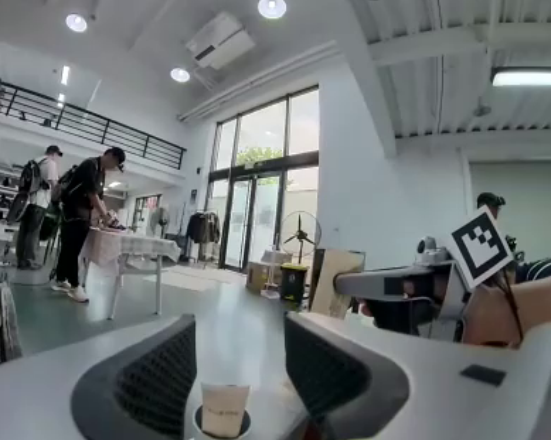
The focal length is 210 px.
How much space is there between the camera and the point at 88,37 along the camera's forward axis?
10.294 ft

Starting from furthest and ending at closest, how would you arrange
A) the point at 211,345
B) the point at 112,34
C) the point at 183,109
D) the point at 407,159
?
the point at 183,109, the point at 112,34, the point at 407,159, the point at 211,345

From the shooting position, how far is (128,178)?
5.421 meters

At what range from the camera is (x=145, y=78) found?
4752 mm

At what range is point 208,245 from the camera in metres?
5.378

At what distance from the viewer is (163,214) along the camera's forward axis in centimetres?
503.3

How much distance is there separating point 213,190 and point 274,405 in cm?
531.4

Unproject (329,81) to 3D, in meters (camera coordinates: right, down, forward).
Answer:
(1.152, -2.727, 3.828)

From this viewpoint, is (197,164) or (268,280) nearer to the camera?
(268,280)

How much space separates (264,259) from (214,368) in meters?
2.746

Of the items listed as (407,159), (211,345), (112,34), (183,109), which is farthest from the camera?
(183,109)

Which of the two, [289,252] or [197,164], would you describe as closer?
[289,252]

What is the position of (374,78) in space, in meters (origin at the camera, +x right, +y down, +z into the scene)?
(0.925, -1.236, 1.661)

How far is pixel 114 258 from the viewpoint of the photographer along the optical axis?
4.330ft

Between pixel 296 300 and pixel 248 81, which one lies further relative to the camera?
pixel 248 81

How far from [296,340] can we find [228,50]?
5.489 metres

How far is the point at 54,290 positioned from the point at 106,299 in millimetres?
589

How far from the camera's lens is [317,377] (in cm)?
7.5

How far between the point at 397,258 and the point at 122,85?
7.426m

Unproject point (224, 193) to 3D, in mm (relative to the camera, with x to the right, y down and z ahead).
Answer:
(-1300, -697, 5356)

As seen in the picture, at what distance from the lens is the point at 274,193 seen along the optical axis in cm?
460.0

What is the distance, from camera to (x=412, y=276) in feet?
0.677

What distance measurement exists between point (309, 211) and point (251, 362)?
3147 millimetres
